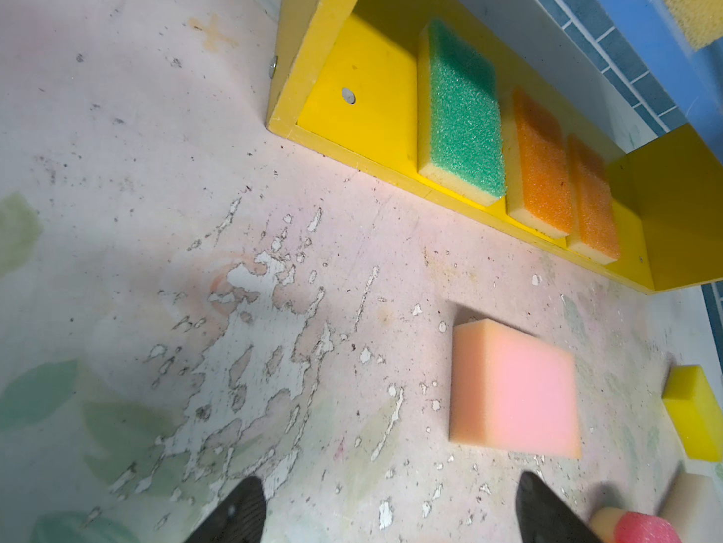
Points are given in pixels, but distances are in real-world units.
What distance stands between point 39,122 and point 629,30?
0.769 feet

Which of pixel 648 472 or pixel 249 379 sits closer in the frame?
pixel 249 379

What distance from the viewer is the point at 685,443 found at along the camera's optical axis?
1.196 ft

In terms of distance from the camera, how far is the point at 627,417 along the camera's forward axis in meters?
0.318

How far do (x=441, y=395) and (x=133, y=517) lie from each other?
0.160m

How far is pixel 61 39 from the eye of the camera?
0.160 meters

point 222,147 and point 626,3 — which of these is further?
point 222,147

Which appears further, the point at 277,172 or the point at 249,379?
the point at 277,172

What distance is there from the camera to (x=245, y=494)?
8.4 cm

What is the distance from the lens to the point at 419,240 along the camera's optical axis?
0.764 ft

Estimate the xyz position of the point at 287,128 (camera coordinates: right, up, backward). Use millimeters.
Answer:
(-40, 72, -193)

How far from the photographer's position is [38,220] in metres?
0.138

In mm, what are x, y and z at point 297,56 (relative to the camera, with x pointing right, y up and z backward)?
(-27, 87, -155)

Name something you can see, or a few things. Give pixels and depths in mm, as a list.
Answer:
- green-topped sponge (462, 121): 236 mm

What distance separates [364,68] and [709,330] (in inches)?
28.54

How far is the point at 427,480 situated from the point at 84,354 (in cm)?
17.5

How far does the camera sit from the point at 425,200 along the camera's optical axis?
9.68 inches

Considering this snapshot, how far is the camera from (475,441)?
0.187 metres
